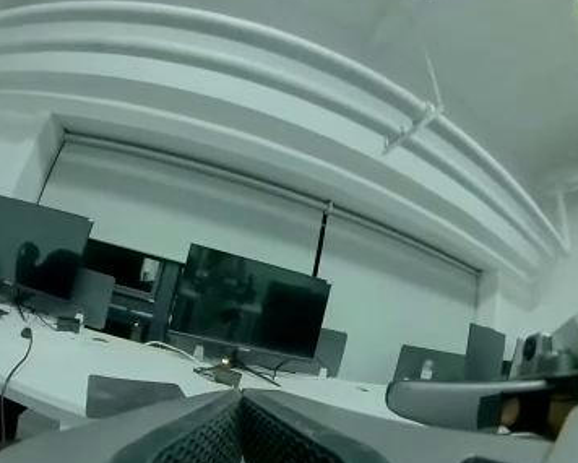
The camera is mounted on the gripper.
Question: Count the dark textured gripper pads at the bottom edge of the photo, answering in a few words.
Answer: Two pads

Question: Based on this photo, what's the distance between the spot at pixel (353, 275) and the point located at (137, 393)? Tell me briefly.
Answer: roughly 136.7 cm

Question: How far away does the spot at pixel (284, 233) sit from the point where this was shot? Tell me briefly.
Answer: 144.5 cm, roughly.

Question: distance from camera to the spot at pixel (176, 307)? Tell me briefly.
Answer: Depth: 78.2 cm.

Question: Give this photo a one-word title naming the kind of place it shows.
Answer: Office

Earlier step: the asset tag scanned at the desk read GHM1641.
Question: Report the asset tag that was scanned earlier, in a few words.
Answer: GHM1641

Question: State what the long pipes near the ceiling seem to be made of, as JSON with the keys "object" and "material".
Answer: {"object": "pipes", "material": "painted metal"}

